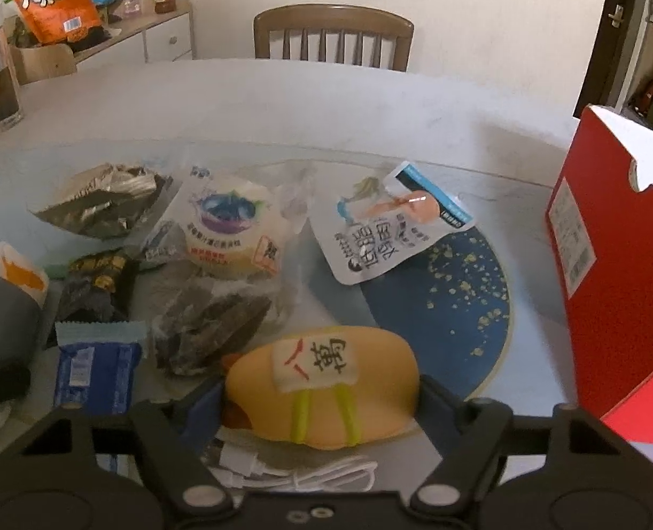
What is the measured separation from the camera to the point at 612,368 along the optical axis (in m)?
0.160

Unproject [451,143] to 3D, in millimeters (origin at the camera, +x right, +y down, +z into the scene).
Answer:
(133, -132, 398)

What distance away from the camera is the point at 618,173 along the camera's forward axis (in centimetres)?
19.0

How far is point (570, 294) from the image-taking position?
23.4 cm

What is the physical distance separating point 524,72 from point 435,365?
4.132 ft

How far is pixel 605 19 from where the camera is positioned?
6.397ft

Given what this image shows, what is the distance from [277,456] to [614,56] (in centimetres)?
342.4

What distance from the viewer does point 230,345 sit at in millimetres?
182

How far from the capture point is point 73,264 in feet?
0.667

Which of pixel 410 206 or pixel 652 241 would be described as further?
pixel 410 206

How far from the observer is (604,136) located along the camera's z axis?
21.2 cm

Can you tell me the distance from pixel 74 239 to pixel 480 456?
0.994 feet

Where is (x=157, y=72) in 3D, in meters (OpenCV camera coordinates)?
(-0.274, -0.318, 0.553)

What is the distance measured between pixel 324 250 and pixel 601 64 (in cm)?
326.4

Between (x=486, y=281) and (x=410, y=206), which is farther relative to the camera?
(x=410, y=206)

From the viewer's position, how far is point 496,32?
100.4cm

